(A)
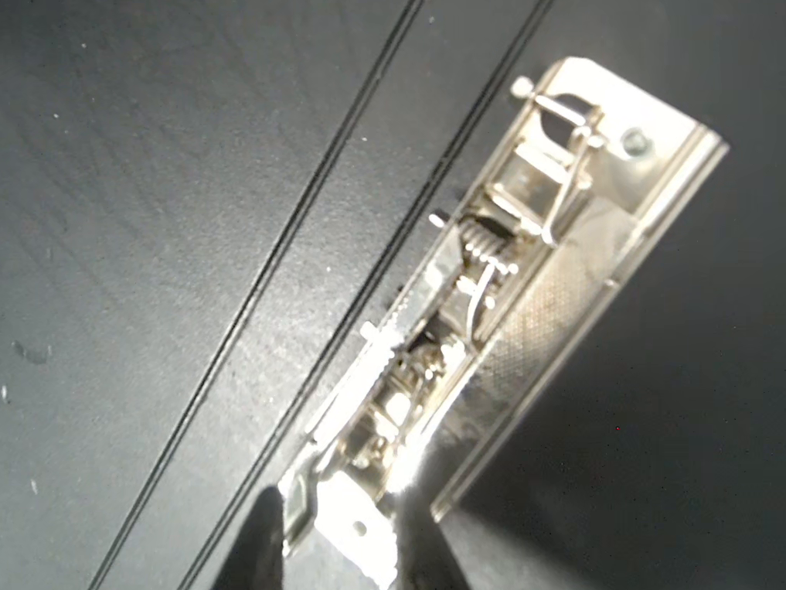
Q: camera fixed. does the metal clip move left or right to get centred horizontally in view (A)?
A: Left
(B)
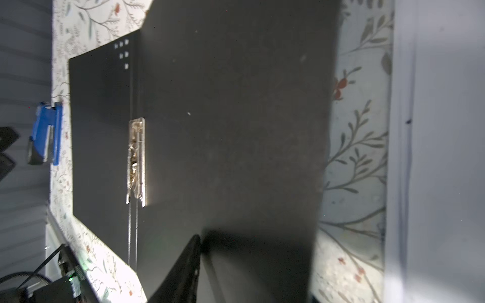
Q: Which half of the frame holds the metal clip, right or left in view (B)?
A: Left
